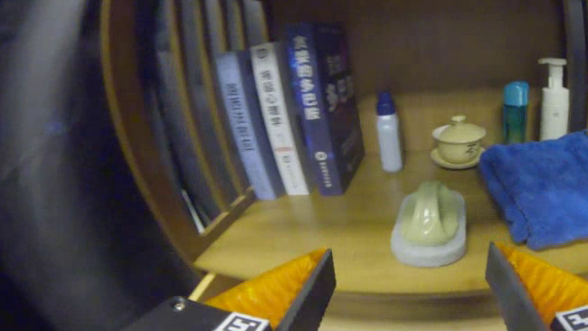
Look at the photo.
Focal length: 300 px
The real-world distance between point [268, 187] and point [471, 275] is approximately 31 cm.
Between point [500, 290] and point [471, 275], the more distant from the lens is point [471, 275].
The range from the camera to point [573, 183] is 19 cm.
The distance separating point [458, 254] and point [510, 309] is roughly 16 cm.
